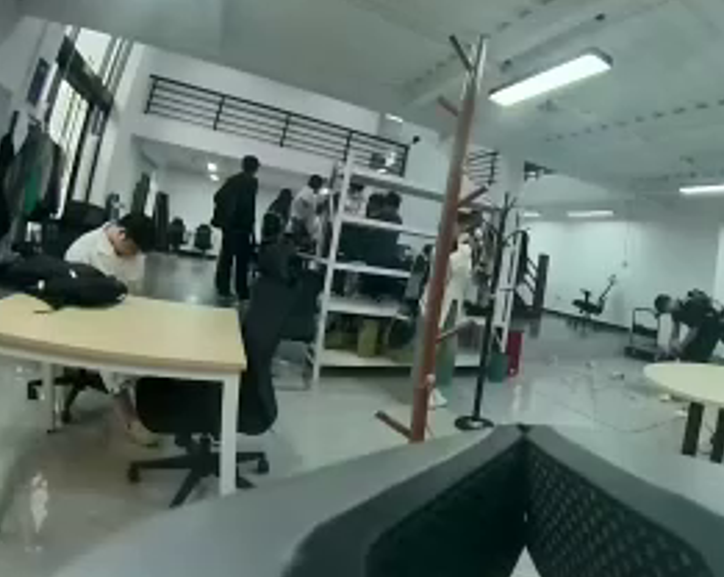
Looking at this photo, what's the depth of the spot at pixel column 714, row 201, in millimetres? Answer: 4153 millimetres
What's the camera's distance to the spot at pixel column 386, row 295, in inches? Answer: 180.0 inches
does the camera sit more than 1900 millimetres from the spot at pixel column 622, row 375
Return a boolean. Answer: true
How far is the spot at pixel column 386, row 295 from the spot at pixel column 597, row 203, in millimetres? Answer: 3221 millimetres
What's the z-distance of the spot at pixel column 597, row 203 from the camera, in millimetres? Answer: 5042 millimetres
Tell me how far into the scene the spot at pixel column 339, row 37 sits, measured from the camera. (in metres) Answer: 3.153 metres
